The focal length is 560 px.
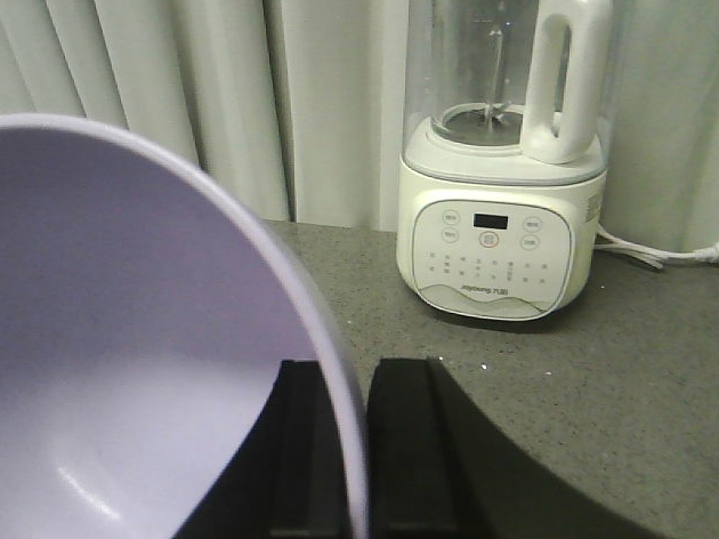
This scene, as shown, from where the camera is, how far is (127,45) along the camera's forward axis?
72.7 centimetres

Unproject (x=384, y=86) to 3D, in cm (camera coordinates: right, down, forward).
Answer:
(3.0, -22.2, 67.9)

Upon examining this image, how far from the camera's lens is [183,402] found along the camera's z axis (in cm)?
16.7

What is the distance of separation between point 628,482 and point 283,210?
0.55 m

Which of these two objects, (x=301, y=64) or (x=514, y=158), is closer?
(x=514, y=158)

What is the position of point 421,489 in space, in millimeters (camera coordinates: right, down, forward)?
(9, 30, 79)

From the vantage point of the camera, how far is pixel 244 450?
8.4cm

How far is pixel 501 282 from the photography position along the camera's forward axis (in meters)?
0.55

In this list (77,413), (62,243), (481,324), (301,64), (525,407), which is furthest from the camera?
(301,64)

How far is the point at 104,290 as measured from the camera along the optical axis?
159mm

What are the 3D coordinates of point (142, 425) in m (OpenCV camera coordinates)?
(-0.064, 0.046, 0.168)

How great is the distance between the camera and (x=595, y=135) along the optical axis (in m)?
0.51

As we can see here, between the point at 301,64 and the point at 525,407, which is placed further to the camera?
the point at 301,64

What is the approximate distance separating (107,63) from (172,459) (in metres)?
0.74

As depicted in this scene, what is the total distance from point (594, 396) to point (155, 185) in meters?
0.48

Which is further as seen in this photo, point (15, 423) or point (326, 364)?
point (15, 423)

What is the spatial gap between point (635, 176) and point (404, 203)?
0.948 ft

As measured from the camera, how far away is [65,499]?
0.16 meters

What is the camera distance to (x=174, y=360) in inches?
6.55

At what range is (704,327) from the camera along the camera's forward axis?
580 millimetres

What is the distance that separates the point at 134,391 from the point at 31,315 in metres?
0.04

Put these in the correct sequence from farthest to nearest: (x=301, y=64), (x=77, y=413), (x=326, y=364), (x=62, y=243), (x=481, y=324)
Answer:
1. (x=301, y=64)
2. (x=481, y=324)
3. (x=77, y=413)
4. (x=62, y=243)
5. (x=326, y=364)

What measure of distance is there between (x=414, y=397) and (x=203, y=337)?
0.08 m
